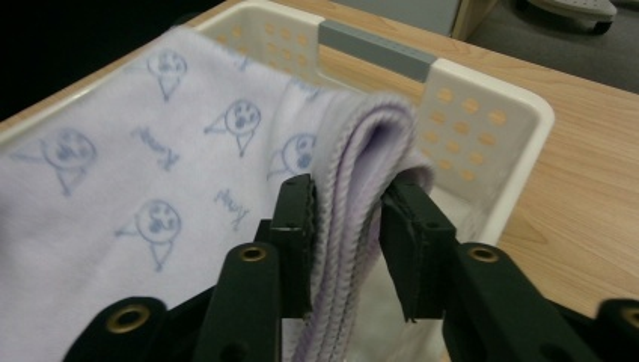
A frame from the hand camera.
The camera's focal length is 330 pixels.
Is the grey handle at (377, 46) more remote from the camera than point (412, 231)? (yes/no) yes
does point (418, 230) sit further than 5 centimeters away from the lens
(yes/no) yes
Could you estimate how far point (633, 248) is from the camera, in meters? about 0.197 meters
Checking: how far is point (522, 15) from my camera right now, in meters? about 1.450 meters
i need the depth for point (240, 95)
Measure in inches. about 7.0 inches
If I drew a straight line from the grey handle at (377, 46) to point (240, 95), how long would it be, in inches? about 3.4 inches
